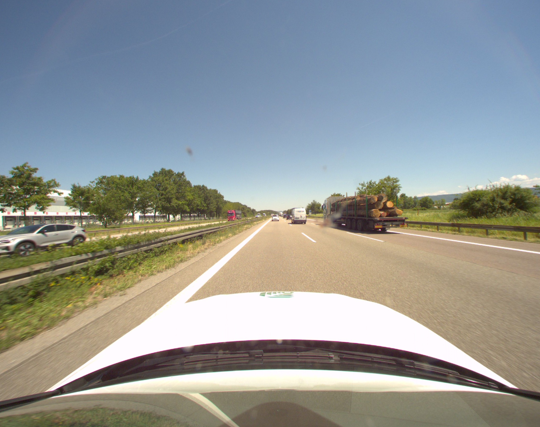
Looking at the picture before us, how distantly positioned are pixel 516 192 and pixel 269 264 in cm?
2263

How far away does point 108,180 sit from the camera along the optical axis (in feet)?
208

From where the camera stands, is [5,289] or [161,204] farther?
[161,204]

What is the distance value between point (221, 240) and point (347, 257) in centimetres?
778

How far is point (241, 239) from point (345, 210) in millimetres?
16914

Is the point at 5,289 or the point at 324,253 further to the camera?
the point at 324,253

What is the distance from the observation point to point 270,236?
47.4 ft

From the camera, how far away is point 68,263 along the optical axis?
4.42m

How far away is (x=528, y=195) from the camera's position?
1639 cm

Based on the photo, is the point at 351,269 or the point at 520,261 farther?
the point at 520,261

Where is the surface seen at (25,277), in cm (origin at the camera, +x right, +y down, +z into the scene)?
(-417, 107, 366)

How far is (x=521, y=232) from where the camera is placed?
12.7 metres

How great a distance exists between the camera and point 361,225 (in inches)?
711

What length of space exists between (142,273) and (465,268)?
28.7 ft

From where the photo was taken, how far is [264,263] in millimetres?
6505

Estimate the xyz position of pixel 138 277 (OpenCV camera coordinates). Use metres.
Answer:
(-3.32, 1.60, 5.37)

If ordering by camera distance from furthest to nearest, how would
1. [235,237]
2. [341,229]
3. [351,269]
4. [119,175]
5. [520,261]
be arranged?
[119,175], [341,229], [235,237], [520,261], [351,269]

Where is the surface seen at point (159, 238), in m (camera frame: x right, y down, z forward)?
(-3.97, 0.88, 7.64)

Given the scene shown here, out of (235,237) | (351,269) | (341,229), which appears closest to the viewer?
(351,269)

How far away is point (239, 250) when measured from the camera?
8.99 metres

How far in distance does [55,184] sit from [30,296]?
44.4 metres

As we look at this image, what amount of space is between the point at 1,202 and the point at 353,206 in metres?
49.2

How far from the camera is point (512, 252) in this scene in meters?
7.74
